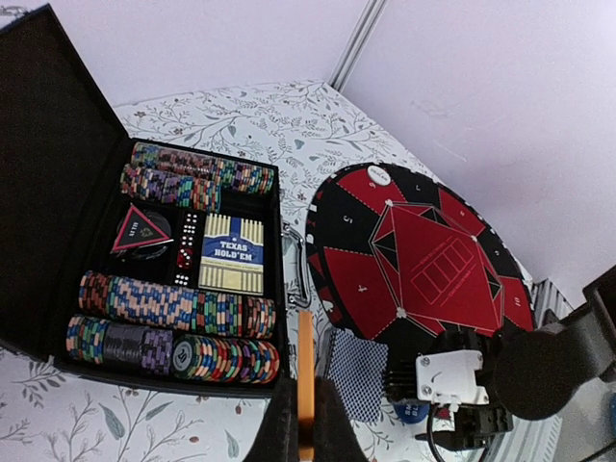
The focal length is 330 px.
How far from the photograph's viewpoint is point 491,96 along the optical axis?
0.584m

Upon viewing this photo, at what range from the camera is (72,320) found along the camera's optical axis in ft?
0.696

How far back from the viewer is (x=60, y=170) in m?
0.257

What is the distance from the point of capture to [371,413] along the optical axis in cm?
27.1

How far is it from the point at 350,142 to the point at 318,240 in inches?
10.95

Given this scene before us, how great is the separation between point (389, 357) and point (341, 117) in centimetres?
51.2

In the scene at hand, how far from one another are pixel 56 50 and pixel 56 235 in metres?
0.201

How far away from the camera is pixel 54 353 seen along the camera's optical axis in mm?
195

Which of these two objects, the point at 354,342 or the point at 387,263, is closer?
the point at 354,342

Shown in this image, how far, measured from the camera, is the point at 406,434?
296 mm

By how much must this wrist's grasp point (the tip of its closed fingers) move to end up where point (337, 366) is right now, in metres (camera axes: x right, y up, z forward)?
(0.030, -0.081, 0.199)

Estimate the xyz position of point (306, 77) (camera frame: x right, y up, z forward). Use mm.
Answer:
(3, 362, 741)

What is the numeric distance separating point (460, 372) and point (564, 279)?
1.929 ft

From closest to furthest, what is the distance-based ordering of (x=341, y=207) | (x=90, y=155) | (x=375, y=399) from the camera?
(x=375, y=399) → (x=90, y=155) → (x=341, y=207)

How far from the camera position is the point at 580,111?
459 mm

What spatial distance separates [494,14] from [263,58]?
0.494m

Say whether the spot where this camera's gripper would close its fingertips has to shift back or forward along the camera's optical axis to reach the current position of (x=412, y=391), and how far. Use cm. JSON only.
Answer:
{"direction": "forward", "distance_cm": 13.1}

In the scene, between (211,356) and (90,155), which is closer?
(211,356)

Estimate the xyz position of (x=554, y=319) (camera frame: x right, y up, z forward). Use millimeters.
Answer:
(511, -189, 520)

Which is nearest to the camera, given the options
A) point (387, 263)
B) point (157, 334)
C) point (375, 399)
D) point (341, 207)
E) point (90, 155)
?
point (157, 334)

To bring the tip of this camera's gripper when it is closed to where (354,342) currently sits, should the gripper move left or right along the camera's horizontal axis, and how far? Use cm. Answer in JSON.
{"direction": "right", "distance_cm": 5.0}

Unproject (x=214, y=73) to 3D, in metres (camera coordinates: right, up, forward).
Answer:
(-0.169, 0.284, 0.548)

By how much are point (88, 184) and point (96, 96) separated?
4.43 inches

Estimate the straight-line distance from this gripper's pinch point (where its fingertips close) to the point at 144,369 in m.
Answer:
0.192

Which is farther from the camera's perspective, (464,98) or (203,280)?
(464,98)

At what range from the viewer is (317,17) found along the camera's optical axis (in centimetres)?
60.0

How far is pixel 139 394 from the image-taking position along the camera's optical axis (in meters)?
0.235
